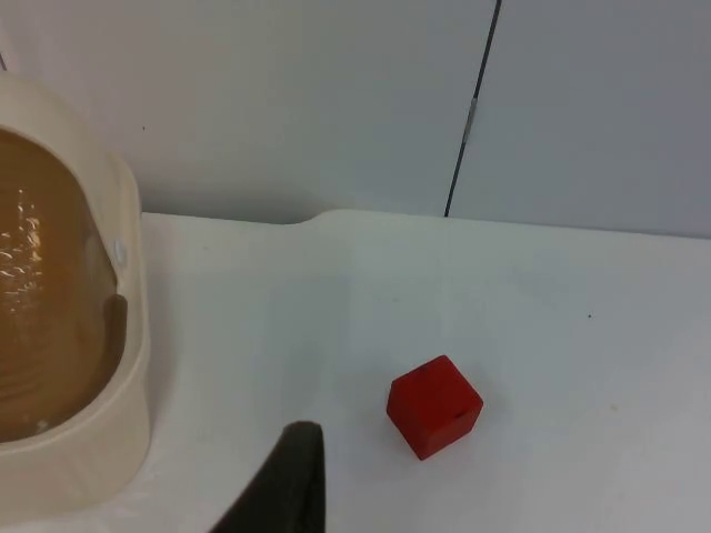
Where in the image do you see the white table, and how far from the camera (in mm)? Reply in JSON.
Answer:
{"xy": [579, 366], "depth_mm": 592}

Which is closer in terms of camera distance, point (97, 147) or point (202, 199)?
point (97, 147)

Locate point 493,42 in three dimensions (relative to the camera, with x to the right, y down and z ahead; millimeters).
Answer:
(110, -192, 537)

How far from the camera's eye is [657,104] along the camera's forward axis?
0.578m

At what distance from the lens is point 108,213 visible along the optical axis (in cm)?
44.0

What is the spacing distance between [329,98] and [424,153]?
0.106 metres

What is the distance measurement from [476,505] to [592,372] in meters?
0.169

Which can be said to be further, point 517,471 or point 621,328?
point 621,328

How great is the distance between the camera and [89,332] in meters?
0.399

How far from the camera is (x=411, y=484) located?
51.2cm

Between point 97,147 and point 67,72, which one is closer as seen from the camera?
point 97,147

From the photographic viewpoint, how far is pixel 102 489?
472 millimetres

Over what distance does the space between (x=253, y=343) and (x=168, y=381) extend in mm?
77

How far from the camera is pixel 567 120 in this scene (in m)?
0.596

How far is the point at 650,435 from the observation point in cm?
55.2

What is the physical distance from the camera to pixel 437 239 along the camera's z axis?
2.248ft

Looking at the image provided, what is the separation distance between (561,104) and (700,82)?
0.109 m

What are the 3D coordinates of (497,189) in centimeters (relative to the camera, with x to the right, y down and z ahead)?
(14.0, -9.5, 66.8)
